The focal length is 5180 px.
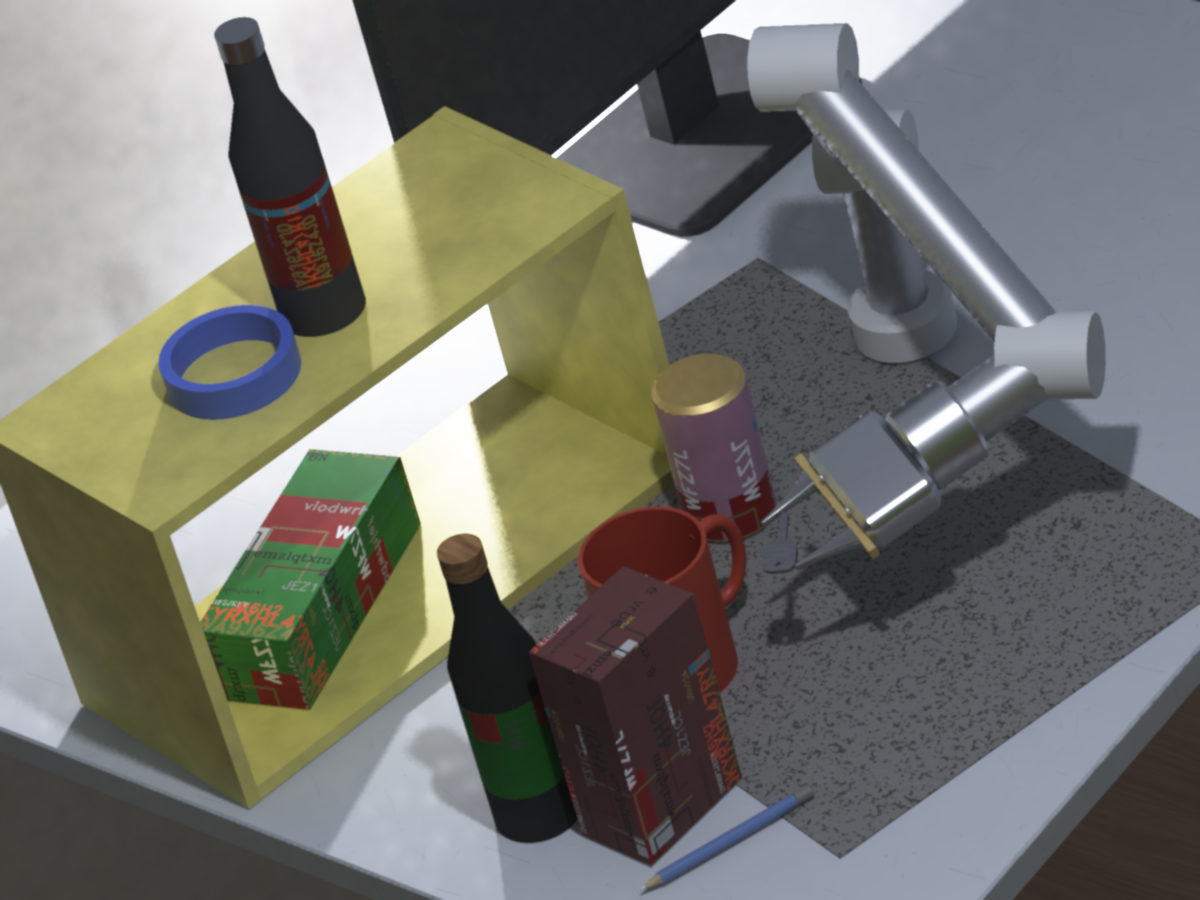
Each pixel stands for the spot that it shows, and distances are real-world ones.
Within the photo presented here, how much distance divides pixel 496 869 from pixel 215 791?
233 millimetres

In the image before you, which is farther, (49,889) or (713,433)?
(49,889)

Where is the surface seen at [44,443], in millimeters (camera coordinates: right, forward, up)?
(-370, 3445, 4)

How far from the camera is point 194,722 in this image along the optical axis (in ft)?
11.410

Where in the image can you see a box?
(636,714)

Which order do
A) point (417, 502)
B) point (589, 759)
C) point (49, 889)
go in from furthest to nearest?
point (49, 889)
point (417, 502)
point (589, 759)

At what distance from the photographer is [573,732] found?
10.911ft

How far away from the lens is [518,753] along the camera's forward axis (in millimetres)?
3359

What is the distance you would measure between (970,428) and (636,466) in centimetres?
34.7

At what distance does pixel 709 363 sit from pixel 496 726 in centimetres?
35.5

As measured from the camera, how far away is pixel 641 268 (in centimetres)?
356.9

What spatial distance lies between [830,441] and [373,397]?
50.4 centimetres

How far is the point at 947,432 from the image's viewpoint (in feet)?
11.171

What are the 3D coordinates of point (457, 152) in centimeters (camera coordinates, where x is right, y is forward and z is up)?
(-9.9, 360.8, 20.7)

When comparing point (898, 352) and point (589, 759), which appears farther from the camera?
point (898, 352)

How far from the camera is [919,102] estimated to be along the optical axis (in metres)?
3.973

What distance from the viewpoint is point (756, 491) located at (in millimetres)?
3585

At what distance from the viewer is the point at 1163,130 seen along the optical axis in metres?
3.876
